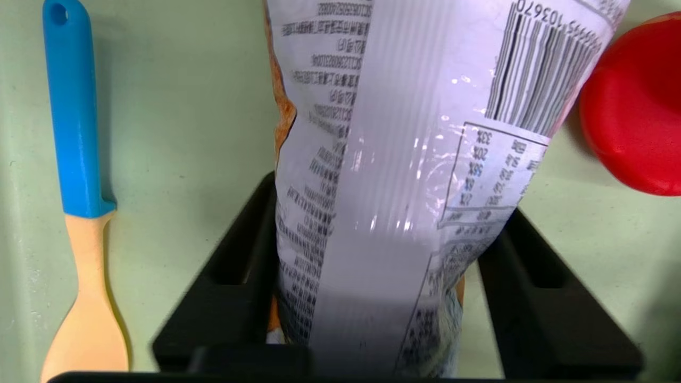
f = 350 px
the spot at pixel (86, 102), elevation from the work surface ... 15 millimeters.
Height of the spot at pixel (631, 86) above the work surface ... 20 millimeters.
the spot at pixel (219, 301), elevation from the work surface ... 64 millimeters.
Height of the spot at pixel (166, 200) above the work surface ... 0 millimeters.
